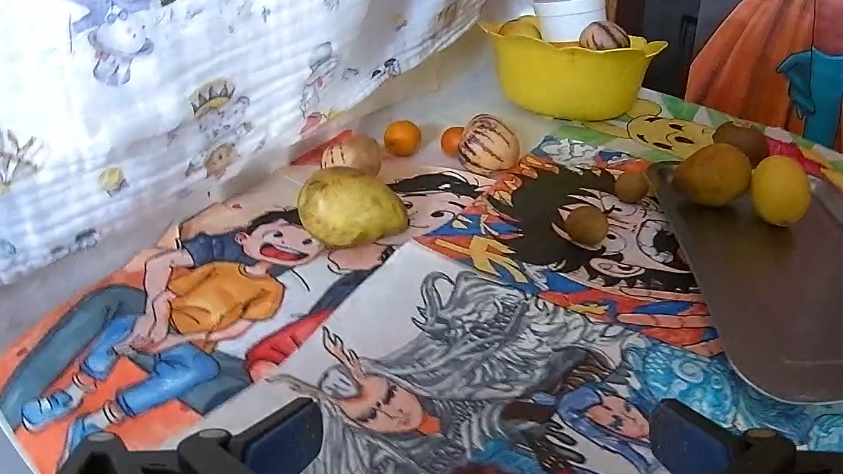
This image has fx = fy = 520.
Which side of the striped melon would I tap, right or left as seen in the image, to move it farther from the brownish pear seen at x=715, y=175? Right
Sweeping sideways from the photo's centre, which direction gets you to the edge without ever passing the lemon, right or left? Left
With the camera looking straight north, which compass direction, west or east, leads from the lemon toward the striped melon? West
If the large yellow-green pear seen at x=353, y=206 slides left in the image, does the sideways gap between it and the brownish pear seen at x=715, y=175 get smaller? No
